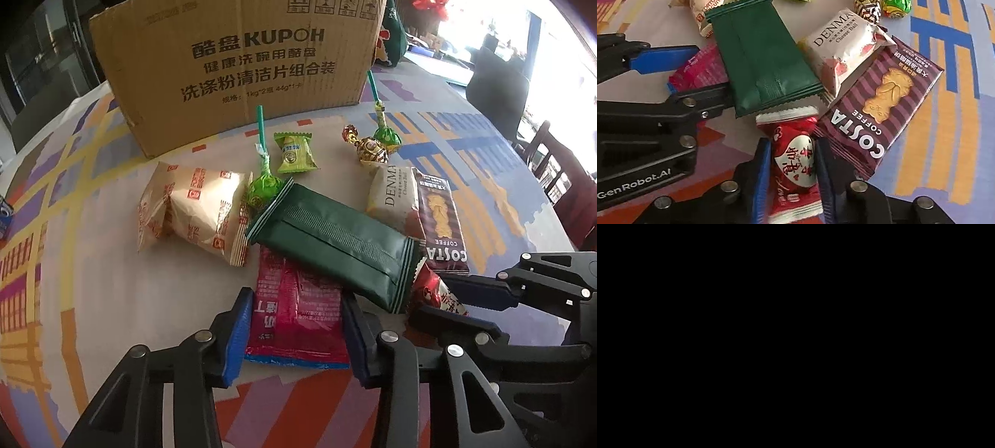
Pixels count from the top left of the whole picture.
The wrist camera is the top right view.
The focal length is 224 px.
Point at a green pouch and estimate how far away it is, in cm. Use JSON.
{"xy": [760, 58], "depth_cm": 13.0}
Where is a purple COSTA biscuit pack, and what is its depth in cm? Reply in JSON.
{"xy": [880, 102], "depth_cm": 12.3}
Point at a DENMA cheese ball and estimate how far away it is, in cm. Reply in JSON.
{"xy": [840, 47], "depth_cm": 12.4}
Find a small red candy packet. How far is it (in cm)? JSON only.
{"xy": [794, 164], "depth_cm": 10.6}
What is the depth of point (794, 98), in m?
0.121
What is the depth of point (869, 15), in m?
0.148
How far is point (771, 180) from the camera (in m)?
0.106
